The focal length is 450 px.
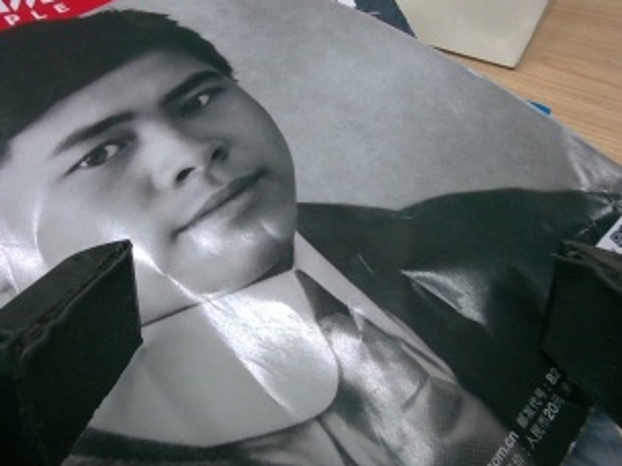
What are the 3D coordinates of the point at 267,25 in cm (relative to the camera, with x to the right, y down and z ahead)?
(-1.6, -7.5, 15.8)

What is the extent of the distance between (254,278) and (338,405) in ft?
0.10

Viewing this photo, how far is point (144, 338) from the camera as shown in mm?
89

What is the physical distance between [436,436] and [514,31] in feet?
0.71

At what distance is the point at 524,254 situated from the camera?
9.2cm

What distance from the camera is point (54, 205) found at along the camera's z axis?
109 mm

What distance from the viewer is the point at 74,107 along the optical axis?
0.14 meters

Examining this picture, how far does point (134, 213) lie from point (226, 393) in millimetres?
48

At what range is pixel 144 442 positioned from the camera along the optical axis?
78 mm

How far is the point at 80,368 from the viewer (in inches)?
2.61

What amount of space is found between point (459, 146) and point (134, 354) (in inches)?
3.79

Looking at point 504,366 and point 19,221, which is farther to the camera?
point 19,221

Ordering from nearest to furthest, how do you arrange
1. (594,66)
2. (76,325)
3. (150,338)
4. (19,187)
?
(76,325), (150,338), (19,187), (594,66)

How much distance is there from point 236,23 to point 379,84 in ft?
0.20

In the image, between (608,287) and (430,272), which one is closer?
(608,287)

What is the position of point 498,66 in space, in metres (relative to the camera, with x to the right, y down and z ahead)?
(0.090, -0.081, 0.215)

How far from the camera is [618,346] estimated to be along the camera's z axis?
0.228ft

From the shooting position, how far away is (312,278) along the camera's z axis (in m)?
0.09

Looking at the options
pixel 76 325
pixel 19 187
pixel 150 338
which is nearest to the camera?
pixel 76 325

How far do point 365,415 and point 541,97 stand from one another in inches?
7.24

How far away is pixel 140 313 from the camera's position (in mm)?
92

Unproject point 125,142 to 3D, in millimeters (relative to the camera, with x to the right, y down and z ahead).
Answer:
(-51, -25, 121)

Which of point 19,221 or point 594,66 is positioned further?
point 594,66
